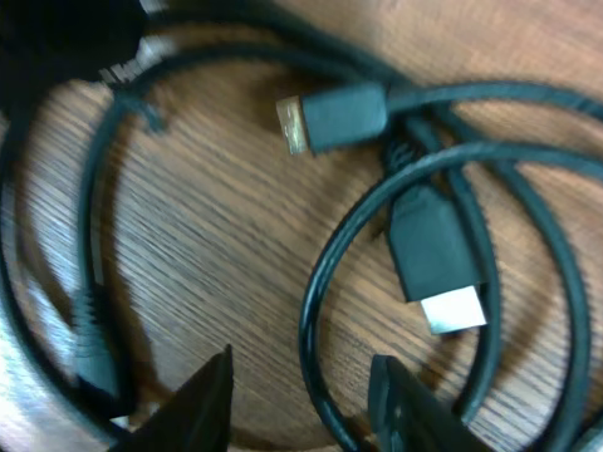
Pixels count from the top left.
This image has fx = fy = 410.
**Question:** how should the end effector move to reach the plug located at x=437, y=268, relative to itself
Tell me briefly.
**Answer:** Approximately 3.4 cm right, 1.7 cm up and 2.0 cm forward.

